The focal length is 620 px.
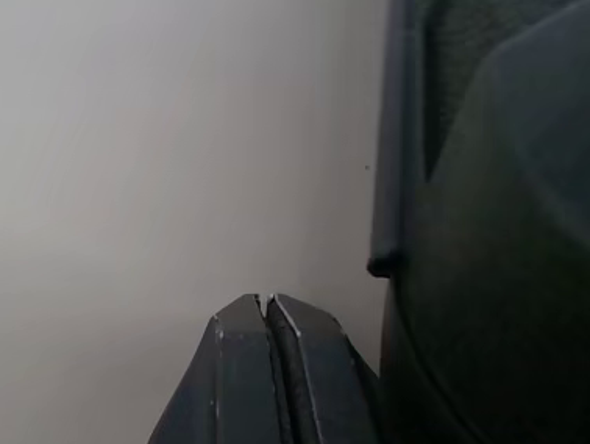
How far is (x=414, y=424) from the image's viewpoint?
0.242ft

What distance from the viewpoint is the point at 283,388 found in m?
0.067

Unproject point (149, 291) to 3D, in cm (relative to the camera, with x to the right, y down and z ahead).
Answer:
(-2.5, 1.2, 10.6)

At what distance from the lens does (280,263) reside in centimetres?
10.9

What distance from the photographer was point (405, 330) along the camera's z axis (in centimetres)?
7.8

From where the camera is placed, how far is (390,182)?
0.091 m

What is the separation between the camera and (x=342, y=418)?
0.064 m

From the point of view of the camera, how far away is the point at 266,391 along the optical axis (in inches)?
2.53

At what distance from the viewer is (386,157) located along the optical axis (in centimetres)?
9.7

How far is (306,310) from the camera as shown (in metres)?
0.079
